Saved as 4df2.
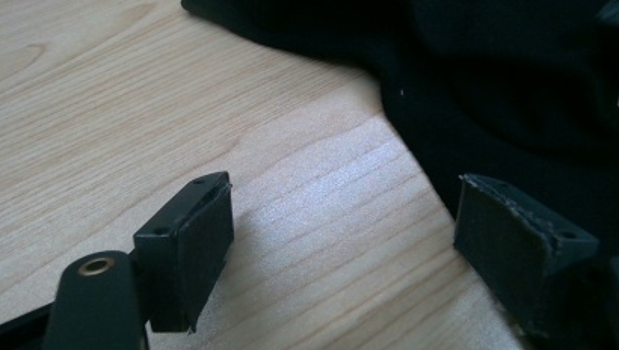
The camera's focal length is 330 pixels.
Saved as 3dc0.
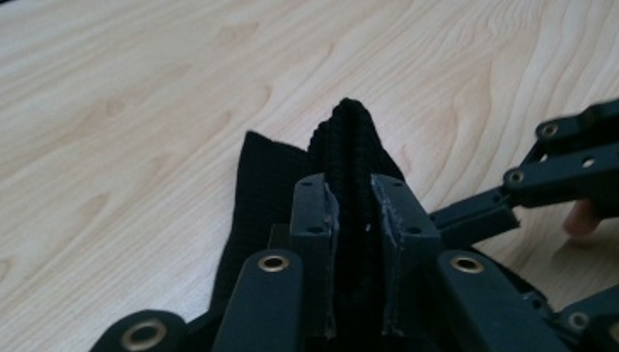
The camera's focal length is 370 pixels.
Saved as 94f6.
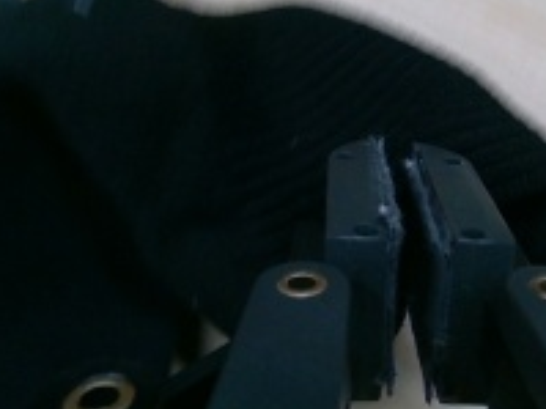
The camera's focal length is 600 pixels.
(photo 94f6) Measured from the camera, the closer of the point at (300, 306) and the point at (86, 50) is the point at (300, 306).
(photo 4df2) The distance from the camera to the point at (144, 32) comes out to 150 millimeters.
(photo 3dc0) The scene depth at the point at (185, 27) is 288 millimeters.
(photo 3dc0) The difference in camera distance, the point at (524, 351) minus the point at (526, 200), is -95 millimeters.
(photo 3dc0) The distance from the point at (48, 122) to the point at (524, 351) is 265 millimeters.
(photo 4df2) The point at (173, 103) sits 130 millimeters from the camera.
